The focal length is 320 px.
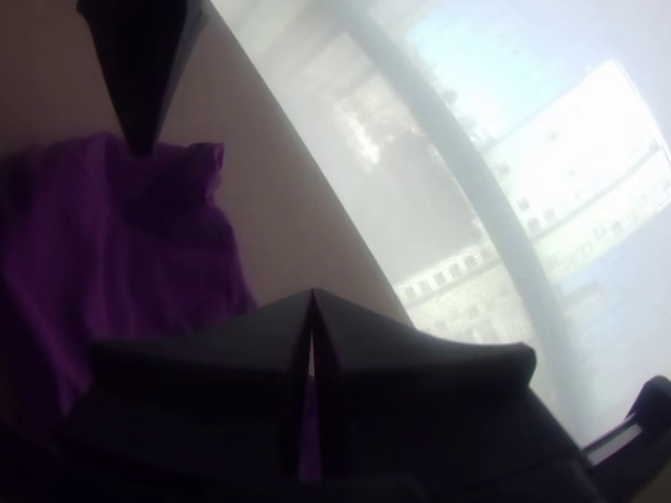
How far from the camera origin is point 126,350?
36mm

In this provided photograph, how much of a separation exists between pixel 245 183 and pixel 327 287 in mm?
136

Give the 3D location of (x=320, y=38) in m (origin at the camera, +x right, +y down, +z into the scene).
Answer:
(-0.025, -0.411, 0.521)

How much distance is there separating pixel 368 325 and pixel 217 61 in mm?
450

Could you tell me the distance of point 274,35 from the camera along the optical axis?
0.556 m

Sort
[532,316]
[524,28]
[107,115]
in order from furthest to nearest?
1. [532,316]
2. [524,28]
3. [107,115]

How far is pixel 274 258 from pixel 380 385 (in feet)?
0.861

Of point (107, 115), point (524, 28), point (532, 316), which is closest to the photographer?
point (107, 115)

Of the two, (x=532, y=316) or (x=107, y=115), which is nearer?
(x=107, y=115)

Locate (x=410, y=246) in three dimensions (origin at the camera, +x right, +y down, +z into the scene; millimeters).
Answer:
(132, -7, 556)

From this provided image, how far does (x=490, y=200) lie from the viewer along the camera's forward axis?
1.572ft

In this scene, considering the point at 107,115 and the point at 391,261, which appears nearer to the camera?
the point at 107,115

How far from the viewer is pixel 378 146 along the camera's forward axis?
537 mm

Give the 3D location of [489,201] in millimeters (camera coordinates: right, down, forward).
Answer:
(255, -76, 480)

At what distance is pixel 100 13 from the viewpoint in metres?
0.061

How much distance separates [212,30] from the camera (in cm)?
40.2

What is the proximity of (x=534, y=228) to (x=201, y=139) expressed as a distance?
0.500 meters

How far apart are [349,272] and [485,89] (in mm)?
369

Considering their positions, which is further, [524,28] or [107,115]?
[524,28]

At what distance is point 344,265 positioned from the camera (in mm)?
375

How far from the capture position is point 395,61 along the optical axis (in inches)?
18.96

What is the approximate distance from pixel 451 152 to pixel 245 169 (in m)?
0.342

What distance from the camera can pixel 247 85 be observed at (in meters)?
0.402
